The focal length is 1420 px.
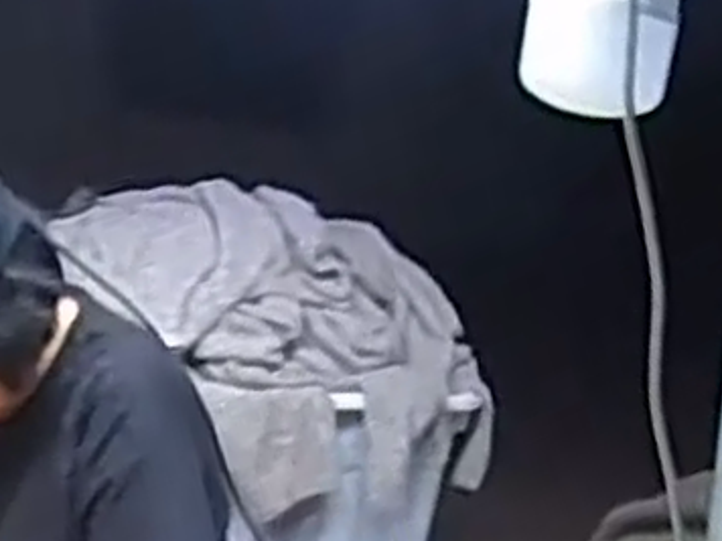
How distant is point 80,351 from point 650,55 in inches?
23.49

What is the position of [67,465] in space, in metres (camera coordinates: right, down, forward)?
(-0.263, 0.177, 1.314)

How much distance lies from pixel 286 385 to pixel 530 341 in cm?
39.3

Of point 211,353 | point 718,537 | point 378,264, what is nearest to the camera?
point 718,537

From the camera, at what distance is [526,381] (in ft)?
7.56

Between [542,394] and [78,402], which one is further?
[542,394]

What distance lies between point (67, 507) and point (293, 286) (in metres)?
1.05

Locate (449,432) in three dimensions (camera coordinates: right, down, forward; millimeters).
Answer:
(147, 272, 2360)

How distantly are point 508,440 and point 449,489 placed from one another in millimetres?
143

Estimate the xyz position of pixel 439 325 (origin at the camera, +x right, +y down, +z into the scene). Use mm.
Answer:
(137, 96, 2488)

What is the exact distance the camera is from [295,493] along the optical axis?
2.19 m

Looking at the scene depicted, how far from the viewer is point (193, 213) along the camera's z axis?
2.34m

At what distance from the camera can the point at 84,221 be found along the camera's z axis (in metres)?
2.34

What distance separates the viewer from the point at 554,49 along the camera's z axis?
45.68 inches

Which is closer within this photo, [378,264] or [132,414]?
[132,414]

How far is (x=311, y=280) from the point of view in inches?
93.05

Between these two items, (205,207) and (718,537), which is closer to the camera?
(718,537)

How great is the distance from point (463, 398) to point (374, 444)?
179 millimetres

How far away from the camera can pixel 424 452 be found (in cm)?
234.3

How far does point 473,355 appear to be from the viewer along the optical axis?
244.2 cm

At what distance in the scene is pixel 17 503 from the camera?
133.8 cm

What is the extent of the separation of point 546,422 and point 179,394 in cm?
101.5

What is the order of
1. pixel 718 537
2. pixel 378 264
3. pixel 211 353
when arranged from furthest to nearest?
1. pixel 378 264
2. pixel 211 353
3. pixel 718 537
